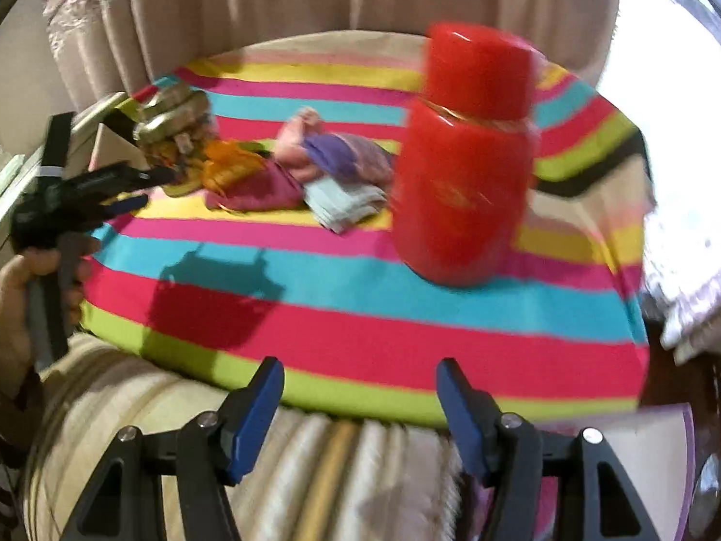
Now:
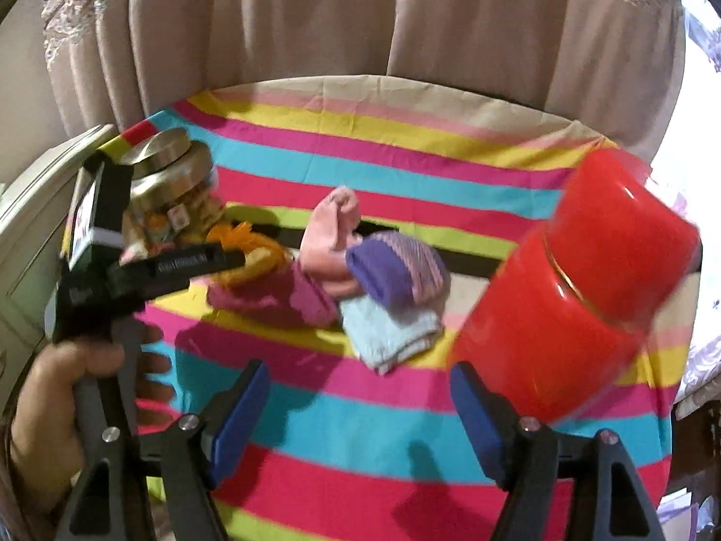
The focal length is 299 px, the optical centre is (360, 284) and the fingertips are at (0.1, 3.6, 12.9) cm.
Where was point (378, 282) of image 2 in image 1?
[327, 159]
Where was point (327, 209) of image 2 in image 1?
[295, 121]
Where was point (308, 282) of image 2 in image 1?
[280, 172]
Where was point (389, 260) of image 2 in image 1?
[337, 144]
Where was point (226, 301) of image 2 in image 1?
[218, 201]
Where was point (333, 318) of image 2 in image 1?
[299, 196]
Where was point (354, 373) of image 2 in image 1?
[315, 234]
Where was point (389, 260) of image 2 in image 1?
[336, 144]
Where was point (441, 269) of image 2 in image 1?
[391, 163]
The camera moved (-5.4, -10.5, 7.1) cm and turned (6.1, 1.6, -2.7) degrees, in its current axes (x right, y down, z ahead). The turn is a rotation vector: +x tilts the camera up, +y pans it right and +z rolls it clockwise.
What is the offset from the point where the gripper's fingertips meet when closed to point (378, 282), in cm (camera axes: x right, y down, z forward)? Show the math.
Same point in image 1: (327, 159)
Lens distortion: too large to triangulate
Estimated depth: about 24.5 cm
Right of the camera = (x - centre x) * depth / focal length = (378 - 360) * 24.5 / 299 = 1.5 cm
Down from the camera = (y - centre y) * depth / focal length = (282 - 284) * 24.5 / 299 = -0.2 cm
From the fingertips = (right, down, depth) - fingertips = (1.5, -0.2, 24.5) - (0.1, 3.6, 12.9) = (1.4, -3.8, 11.6) cm
Between the fingers? no
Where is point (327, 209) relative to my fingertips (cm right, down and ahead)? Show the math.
Same point in image 1: (295, 121)
Lens distortion: too large to triangulate
Estimated depth: about 29.4 cm
Right of the camera: about -3.3 cm
Down from the camera: about -7.6 cm
From the fingertips = (right, down, depth) - fingertips = (-3.3, -7.6, 29.4) - (0.1, 3.6, 12.9) = (-3.4, -11.2, 16.5) cm
Between the fingers? no
